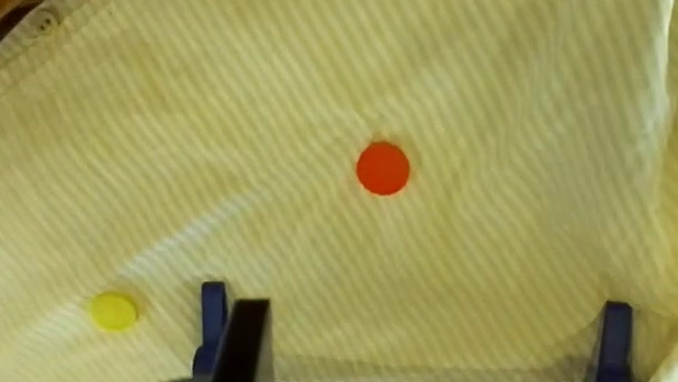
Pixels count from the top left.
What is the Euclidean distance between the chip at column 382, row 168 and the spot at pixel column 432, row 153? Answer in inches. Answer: Roughly 1.3 in.
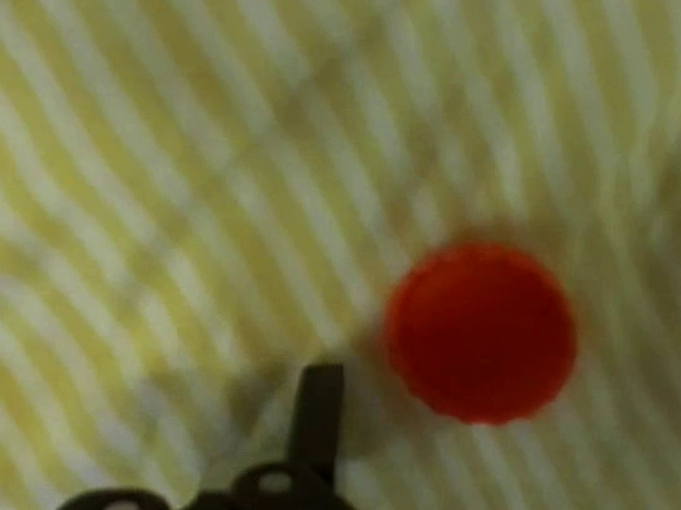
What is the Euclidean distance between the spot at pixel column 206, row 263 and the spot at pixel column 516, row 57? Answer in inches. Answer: Roughly 2.3 in.
